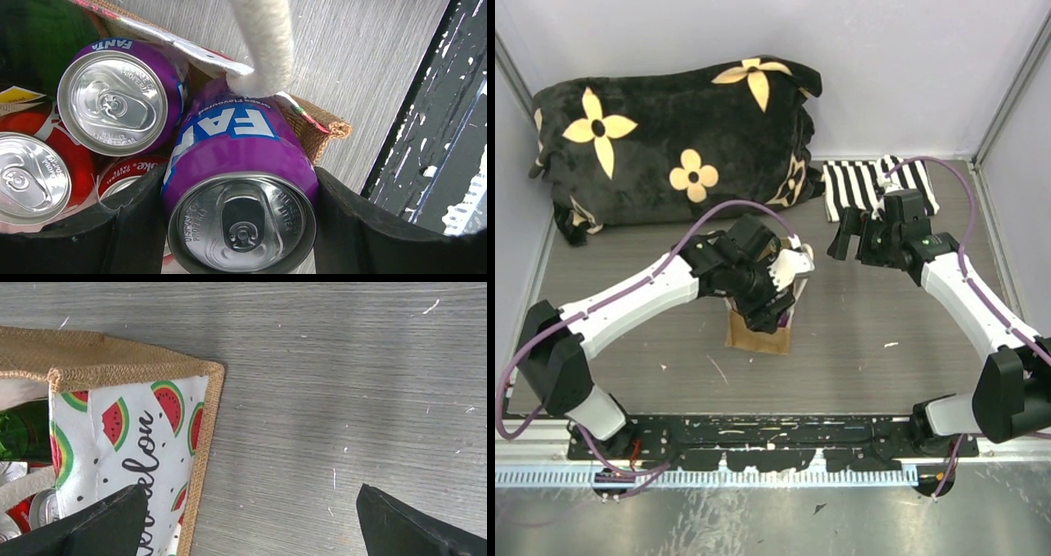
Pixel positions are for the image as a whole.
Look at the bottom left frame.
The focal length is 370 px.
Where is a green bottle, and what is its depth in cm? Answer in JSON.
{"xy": [7, 434], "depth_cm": 19.4}
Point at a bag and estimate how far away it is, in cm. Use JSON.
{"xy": [169, 473], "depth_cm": 28.5}
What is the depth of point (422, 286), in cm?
24.2
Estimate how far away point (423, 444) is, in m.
0.256
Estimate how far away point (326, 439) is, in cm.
28.3
